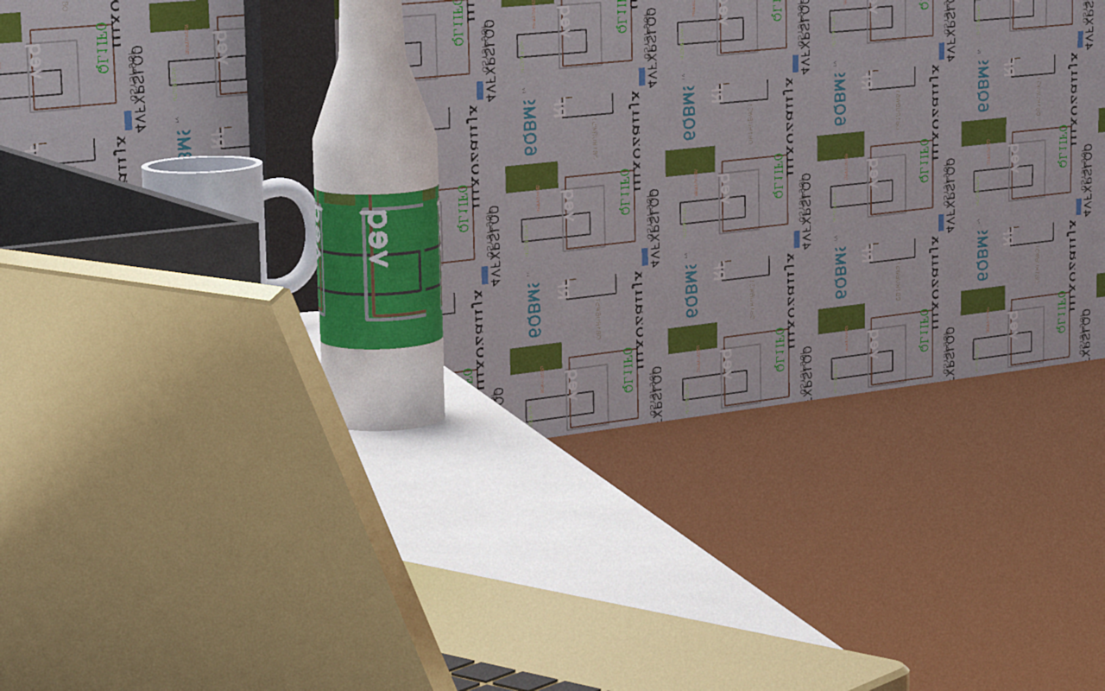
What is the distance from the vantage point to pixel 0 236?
5.573ft

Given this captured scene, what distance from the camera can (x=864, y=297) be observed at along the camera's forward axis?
225.03 inches

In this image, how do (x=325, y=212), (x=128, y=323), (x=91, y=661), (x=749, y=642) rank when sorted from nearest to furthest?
1. (x=128, y=323)
2. (x=91, y=661)
3. (x=749, y=642)
4. (x=325, y=212)

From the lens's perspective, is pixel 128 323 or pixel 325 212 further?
pixel 325 212

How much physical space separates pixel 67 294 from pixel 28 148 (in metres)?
4.074

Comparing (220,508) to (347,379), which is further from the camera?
(347,379)

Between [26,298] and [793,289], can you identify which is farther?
[793,289]

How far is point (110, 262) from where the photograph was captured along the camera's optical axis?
1.395m

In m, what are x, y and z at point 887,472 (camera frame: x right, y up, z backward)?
(0.532, -0.202, -5.151)

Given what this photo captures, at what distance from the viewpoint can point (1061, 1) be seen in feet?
19.091

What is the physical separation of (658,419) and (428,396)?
399.2 centimetres

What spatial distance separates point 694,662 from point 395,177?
0.463 meters

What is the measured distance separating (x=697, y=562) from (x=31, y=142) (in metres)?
3.737

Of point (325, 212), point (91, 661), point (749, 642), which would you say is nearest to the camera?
point (91, 661)

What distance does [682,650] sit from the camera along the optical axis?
1146 millimetres

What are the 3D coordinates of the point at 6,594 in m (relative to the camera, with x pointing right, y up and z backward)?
(-0.176, -0.080, -1.045)

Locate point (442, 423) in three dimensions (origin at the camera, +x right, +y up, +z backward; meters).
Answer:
(-0.053, -0.038, -1.571)

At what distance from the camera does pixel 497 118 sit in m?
5.305

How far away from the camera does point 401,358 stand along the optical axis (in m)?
1.553

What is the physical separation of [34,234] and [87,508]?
0.694 meters

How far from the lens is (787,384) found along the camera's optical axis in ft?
18.591

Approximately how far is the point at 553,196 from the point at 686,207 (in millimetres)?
260

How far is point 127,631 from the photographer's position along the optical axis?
39.84 inches
